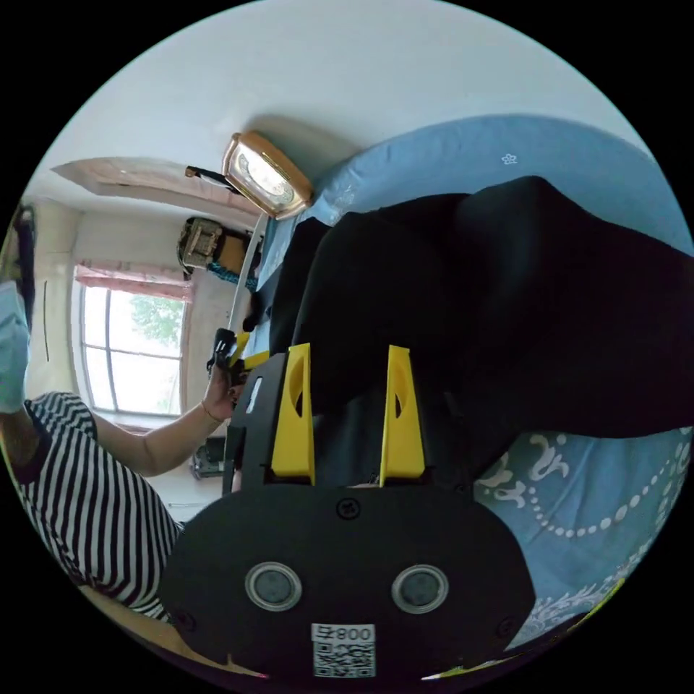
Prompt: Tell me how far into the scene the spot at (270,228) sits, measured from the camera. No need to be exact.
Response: 0.8 metres

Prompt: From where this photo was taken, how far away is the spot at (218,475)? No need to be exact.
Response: 2.5 metres

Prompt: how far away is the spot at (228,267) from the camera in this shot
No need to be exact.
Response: 1.8 metres

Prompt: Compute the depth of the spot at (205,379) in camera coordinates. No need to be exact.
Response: 2.5 metres

